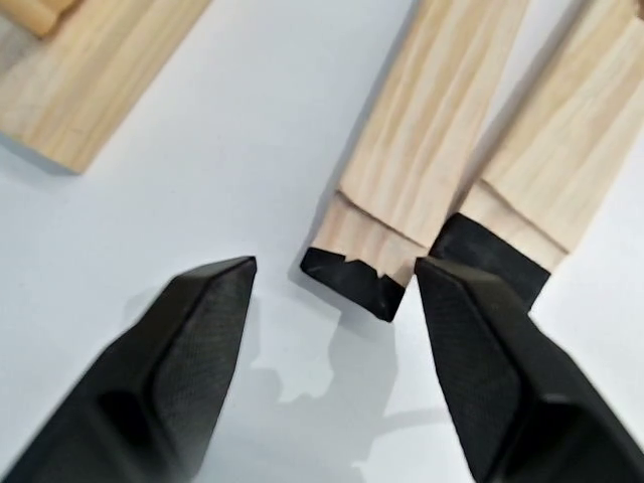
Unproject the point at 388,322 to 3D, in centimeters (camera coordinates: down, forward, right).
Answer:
(2.3, 10.6, 2.2)

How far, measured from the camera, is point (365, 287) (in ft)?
0.347

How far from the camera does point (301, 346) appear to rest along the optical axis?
0.112m

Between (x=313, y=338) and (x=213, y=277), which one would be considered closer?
(x=213, y=277)

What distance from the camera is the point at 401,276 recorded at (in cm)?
10.6

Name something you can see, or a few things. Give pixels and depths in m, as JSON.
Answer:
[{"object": "inner leg", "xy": [432, 132], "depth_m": 0.111}]

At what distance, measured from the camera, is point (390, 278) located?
0.106 m

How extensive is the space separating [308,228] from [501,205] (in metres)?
0.070

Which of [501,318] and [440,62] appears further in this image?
[440,62]

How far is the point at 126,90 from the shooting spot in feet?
0.384

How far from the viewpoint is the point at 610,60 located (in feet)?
0.376

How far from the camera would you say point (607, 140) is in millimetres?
110

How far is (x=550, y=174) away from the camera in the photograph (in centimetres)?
10.9

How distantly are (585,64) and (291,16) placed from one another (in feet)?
0.386

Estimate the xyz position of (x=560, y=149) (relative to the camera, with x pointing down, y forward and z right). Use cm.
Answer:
(-3.8, 11.0, 8.4)

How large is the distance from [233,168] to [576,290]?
0.138 m

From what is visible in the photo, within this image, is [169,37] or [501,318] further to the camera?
[169,37]

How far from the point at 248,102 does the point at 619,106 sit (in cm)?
14.2
